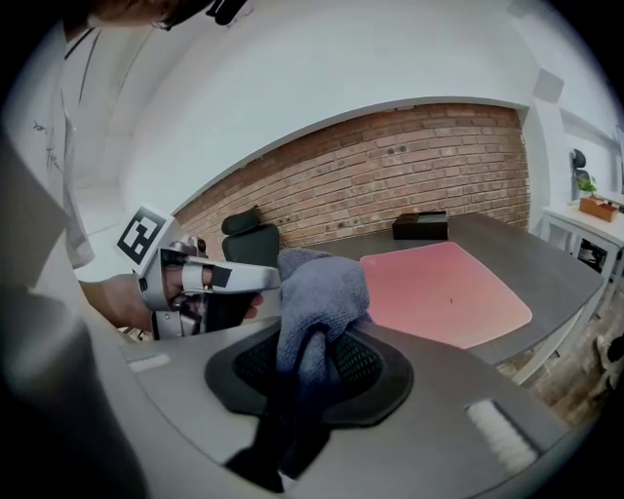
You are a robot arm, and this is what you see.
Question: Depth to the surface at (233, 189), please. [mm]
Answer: The estimated depth of the surface at (233, 189) from the camera is 1045 millimeters.

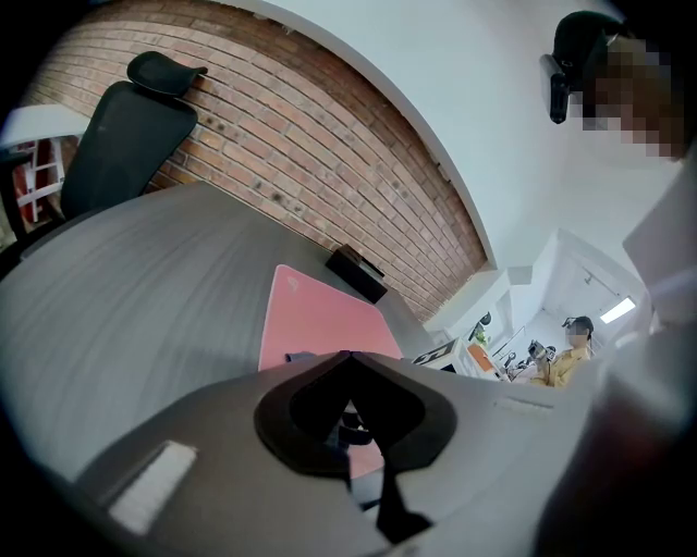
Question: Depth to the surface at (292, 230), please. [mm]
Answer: The estimated depth of the surface at (292, 230) from the camera is 681 millimeters.

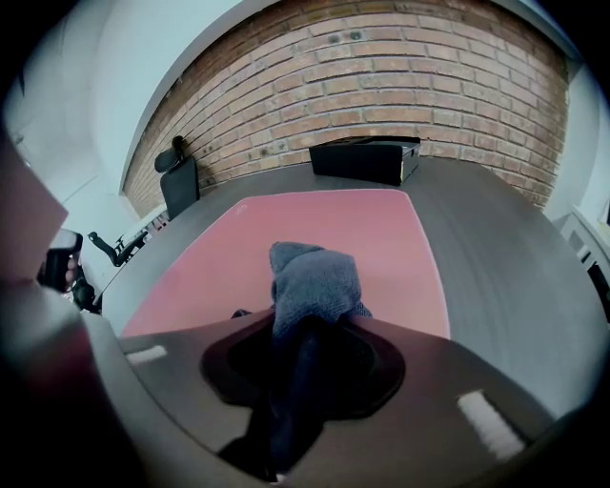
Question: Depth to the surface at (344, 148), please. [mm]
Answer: The estimated depth of the surface at (344, 148) from the camera is 286 millimeters.

